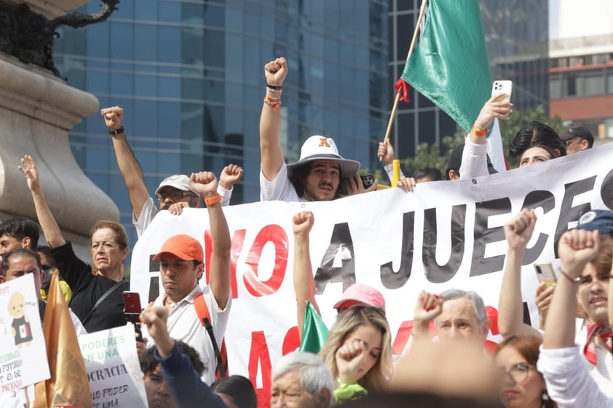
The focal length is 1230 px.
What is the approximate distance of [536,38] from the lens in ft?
224

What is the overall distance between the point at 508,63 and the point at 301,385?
2351 inches

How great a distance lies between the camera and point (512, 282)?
4648 mm

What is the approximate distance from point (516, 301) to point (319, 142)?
90.8 inches

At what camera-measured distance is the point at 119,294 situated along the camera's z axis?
638 cm

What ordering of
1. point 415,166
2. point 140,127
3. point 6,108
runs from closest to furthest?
point 6,108 < point 415,166 < point 140,127

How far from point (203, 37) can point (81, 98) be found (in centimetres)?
4183

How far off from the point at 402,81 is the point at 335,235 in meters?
1.80

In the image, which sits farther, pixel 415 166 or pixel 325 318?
pixel 415 166

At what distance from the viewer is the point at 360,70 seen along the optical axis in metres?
54.6

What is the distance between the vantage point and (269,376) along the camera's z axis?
6.50 m

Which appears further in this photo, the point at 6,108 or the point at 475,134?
the point at 6,108

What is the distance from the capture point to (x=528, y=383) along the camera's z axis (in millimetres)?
4055

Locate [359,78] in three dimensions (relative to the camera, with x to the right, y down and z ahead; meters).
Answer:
(2.32, -5.55, 54.38)

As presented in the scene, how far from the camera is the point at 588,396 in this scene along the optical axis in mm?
3926

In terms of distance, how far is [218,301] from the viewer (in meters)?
5.78

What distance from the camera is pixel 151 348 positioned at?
5148mm

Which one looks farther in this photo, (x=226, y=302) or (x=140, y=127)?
(x=140, y=127)

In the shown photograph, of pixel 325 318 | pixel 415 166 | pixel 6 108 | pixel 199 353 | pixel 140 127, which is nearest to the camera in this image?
pixel 199 353

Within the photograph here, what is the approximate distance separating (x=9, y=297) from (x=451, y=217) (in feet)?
8.21

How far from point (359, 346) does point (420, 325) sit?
67 centimetres

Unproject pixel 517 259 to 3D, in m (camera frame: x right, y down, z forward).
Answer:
(0.78, 0.20, 4.55)

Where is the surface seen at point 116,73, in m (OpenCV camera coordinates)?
(-7.54, -5.16, 48.88)
